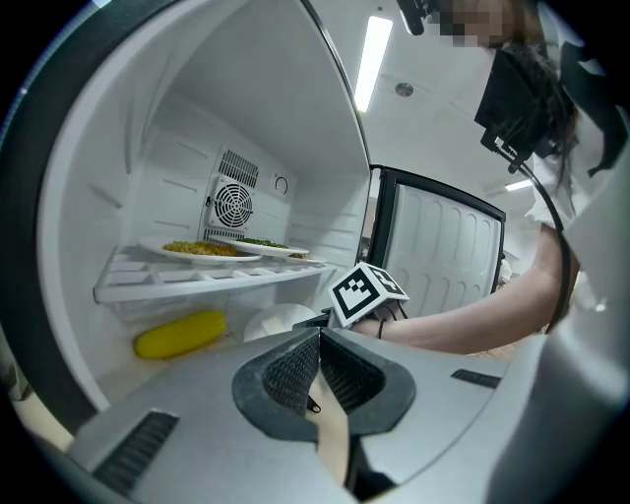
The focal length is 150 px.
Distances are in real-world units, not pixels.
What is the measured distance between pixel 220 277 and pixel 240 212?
0.654 feet

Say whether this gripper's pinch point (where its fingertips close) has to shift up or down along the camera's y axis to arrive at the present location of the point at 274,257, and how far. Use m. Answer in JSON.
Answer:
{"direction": "up", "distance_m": 0.047}

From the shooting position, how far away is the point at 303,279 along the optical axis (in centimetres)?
37.9

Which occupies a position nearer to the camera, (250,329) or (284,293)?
(250,329)

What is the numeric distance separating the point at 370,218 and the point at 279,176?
0.246 meters

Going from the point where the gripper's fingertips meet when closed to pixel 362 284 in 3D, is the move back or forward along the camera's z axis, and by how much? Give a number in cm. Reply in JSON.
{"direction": "forward", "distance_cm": 7.1}

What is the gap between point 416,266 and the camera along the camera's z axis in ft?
1.007

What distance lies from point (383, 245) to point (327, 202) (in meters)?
0.171

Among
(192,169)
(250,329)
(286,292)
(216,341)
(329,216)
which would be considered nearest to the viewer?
(192,169)

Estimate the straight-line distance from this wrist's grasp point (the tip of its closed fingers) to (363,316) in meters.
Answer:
0.076

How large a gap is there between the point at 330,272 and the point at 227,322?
0.841ft

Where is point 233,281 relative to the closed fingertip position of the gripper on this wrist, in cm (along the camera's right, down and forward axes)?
(-7.5, -3.1, 0.1)

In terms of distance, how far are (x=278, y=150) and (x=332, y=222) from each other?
0.676ft

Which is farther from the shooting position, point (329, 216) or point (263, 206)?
point (329, 216)

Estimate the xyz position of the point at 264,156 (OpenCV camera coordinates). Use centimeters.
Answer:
(-11.5, -21.4, 28.4)

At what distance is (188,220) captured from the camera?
18.9 centimetres

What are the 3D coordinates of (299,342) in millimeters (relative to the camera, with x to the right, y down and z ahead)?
(-10, 54, 82)

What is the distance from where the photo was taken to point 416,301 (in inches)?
12.03

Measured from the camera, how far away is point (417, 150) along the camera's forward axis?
40.34 inches

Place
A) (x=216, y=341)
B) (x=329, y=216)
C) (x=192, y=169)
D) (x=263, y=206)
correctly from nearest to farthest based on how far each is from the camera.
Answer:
(x=192, y=169)
(x=216, y=341)
(x=263, y=206)
(x=329, y=216)

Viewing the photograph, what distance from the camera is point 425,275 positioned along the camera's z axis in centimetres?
30.3

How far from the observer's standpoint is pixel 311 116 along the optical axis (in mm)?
175

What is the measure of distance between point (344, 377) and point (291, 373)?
0.106 ft

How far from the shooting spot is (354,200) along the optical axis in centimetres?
33.3

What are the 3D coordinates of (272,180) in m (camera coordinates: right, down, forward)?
(-0.106, -0.173, 0.327)

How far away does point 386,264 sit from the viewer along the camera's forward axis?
315mm
